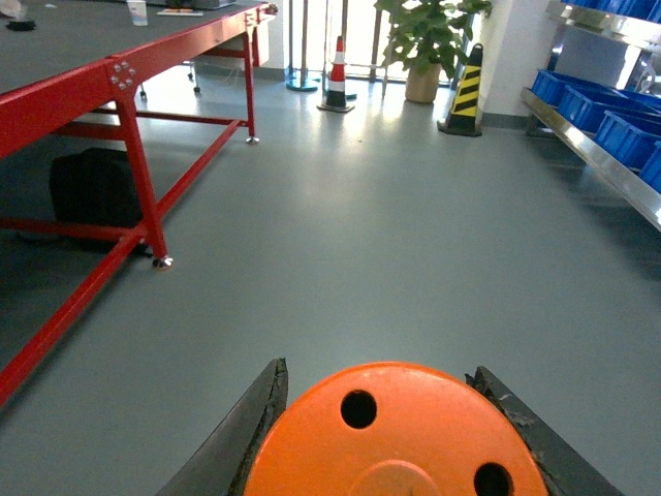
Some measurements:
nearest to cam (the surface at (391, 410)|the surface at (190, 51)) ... The surface at (391, 410)
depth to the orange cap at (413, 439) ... 6.4 cm
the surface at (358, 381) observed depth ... 6.9 cm
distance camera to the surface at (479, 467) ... 6.2 cm
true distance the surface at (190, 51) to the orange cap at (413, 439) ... 199.7 cm
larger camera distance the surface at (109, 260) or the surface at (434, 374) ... The surface at (109, 260)
